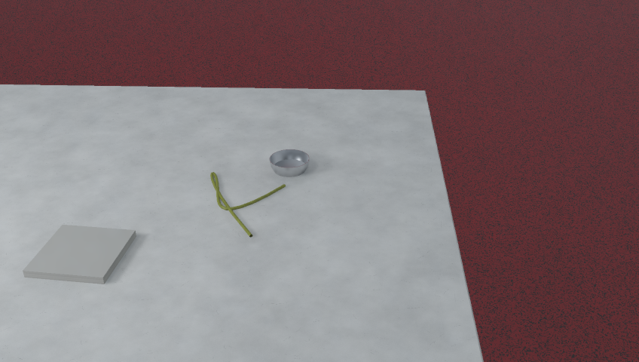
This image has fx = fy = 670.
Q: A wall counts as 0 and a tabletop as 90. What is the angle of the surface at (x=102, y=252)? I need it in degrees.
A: 90°
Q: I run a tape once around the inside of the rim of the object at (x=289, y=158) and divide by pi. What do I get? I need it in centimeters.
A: 5.9 cm
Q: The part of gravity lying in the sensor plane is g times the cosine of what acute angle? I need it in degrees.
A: 30°
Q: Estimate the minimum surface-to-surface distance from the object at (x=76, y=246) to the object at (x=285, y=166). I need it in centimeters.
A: 23.5 cm
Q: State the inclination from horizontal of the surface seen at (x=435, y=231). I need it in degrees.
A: 0°
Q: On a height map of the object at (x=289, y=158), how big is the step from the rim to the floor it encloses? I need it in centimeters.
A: 1.5 cm
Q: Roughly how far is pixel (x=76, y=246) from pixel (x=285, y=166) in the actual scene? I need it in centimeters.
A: 33.5 cm
